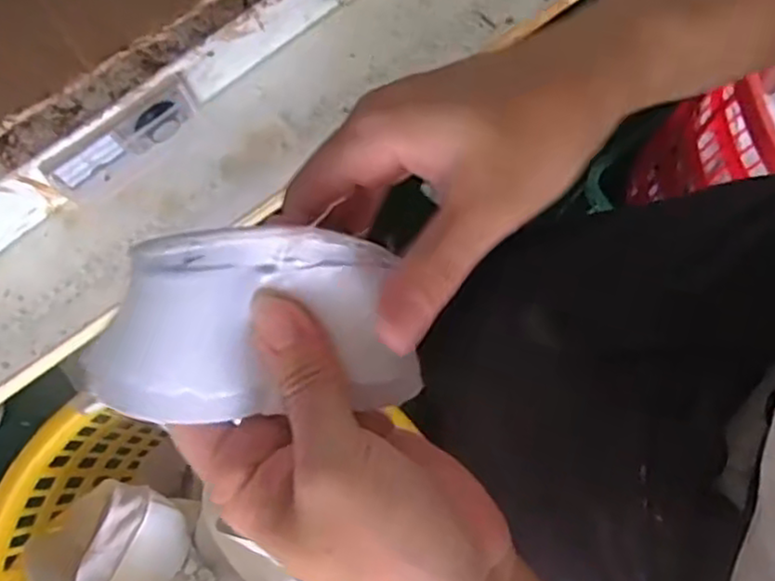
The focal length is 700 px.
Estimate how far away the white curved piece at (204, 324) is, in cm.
23.0
